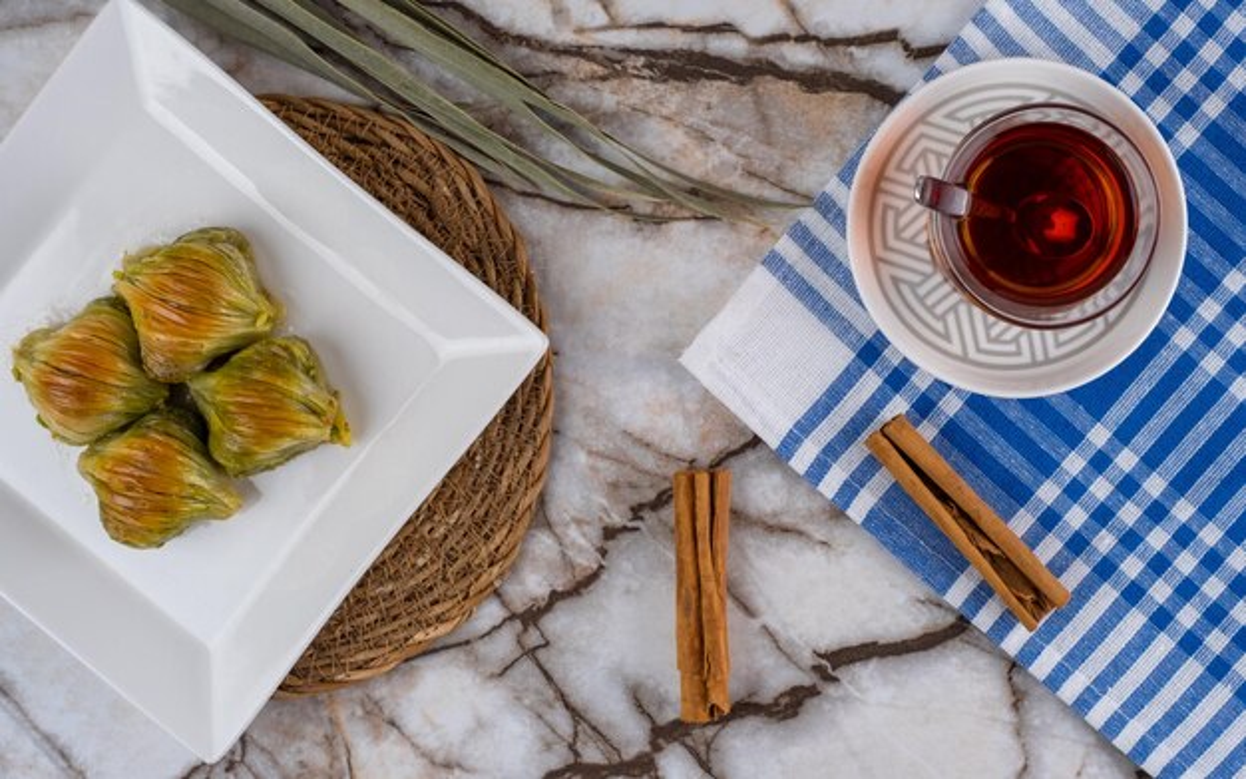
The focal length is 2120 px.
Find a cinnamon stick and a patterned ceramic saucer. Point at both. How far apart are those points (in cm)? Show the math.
Cinnamon stick: pixel (701, 592), depth ~ 88.4 cm
Patterned ceramic saucer: pixel (932, 295), depth ~ 83.9 cm
Offset in the image plane ~ 15.1 cm
Depth offset = 88.4 - 83.9 = 4.5 cm
Distance = sqrt(offset in the image plane**2 + depth offset**2) = sqrt(15.1**2 + 4.5**2) = 15.8 cm
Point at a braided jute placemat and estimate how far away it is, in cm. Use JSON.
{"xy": [494, 461], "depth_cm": 88.7}
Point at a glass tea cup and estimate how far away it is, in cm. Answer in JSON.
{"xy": [1043, 216], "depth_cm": 82.0}
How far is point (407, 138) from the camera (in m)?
0.884
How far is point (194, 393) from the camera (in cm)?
85.8
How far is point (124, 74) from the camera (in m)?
0.852
